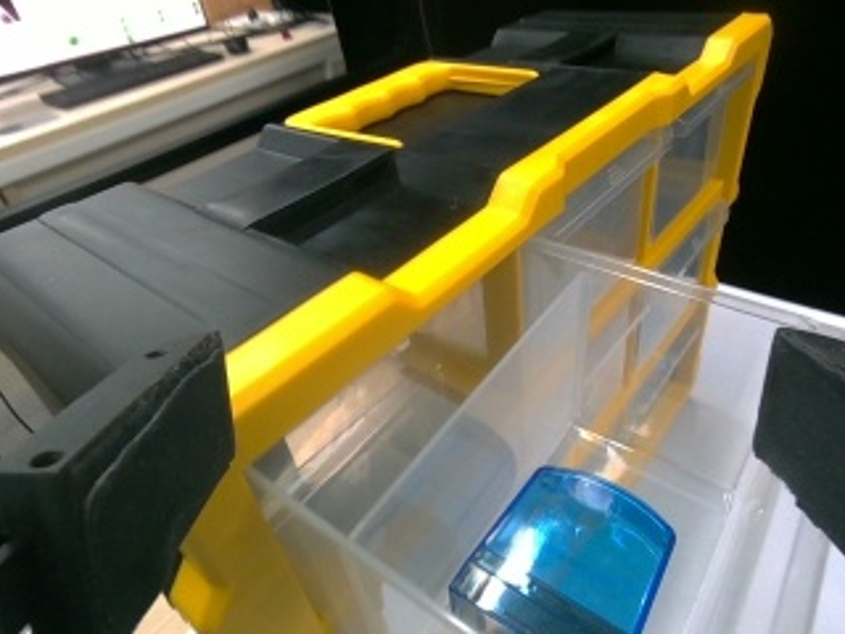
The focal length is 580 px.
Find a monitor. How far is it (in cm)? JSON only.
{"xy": [75, 30], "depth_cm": 140.3}
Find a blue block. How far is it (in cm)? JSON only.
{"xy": [563, 556], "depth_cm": 17.4}
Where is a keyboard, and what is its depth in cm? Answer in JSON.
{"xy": [125, 77], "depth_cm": 135.0}
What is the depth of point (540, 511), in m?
0.185
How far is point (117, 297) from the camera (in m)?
0.158
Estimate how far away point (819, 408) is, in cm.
8.2
